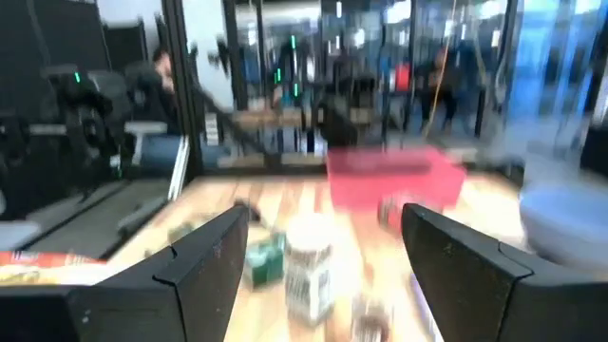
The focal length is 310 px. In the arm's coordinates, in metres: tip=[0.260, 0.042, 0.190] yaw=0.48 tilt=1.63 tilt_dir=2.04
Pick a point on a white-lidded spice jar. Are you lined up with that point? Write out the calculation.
White-lidded spice jar: pixel (306, 266)
Spot straight below the gripper: below the picture
Error right in the picture ≈ -0.019 m
Error up in the picture ≈ 0.162 m
Picture right, in the arm's axes = (cos(yaw), sin(yaw)) = (cos(0.48), sin(0.48)) = (0.887, 0.462)
Picture up, in the arm's axes = (-sin(yaw), cos(yaw)) = (-0.462, 0.887)
Move = error right · picture right + error up · picture up = -0.019 · (0.887, 0.462) + 0.162 · (-0.462, 0.887) = (-0.092, 0.135) m
New position = tip + move = (0.260, 0.042) + (-0.092, 0.135) = (0.168, 0.177) m
Length of the move = √((-0.092)² + 0.135²) = 0.163 m
Lined up (within 0.02 m)? 0.163 ≥ 0.02, so no
